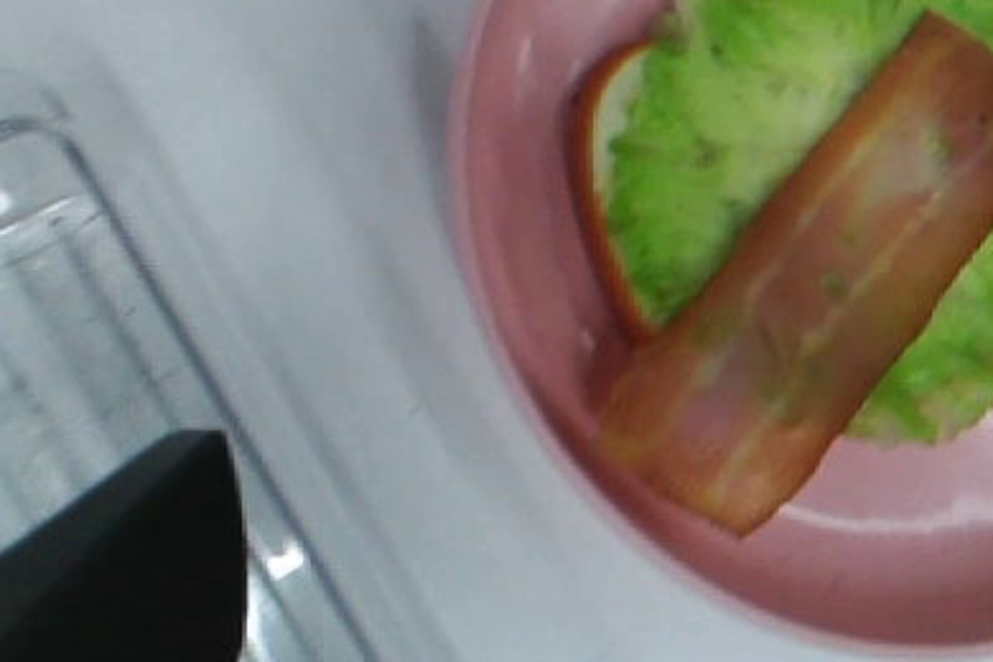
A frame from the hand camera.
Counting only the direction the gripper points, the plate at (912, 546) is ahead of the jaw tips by 14.2 centimeters.
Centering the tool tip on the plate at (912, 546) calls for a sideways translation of 6.5 centimeters to the right.
